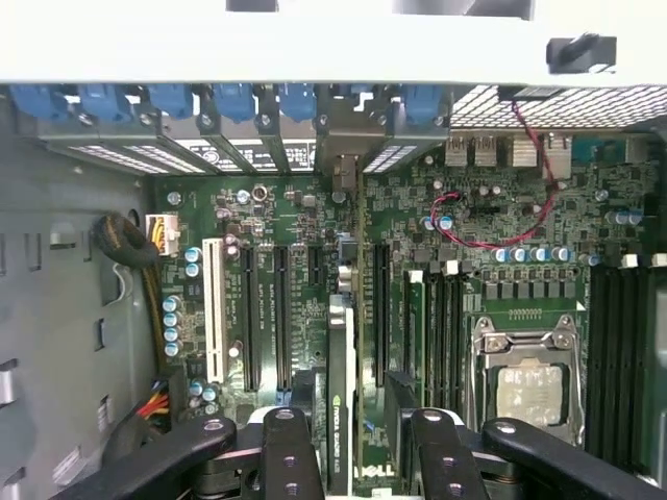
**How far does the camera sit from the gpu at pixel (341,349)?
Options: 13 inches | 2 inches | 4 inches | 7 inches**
7 inches

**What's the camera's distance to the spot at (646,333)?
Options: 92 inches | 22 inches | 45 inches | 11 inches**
11 inches

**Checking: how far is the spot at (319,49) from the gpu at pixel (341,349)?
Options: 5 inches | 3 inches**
5 inches

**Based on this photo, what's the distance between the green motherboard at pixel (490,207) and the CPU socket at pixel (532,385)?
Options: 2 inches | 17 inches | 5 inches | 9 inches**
5 inches

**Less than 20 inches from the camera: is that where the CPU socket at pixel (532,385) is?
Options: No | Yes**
Yes

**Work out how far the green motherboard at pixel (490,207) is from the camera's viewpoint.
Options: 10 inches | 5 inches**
10 inches

